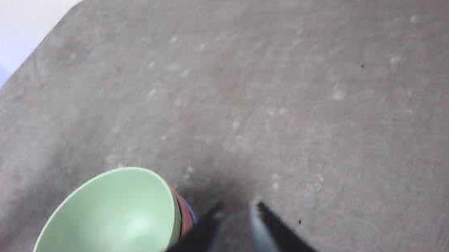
Q1. Gripper-frame vertical error to the green bowl at (119,221)? Report lengths in centimetres.
A1. Down by 15.9 centimeters.

Q2. Which side would I find the green bowl at (119,221) on relative to my fingers, left or right?
A2. Left.

Q3. How far forward, along the gripper's axis, is the green bowl at (119,221) from the tips of the jaws? Report lengths in centimetres.
A3. 23.0 centimeters.

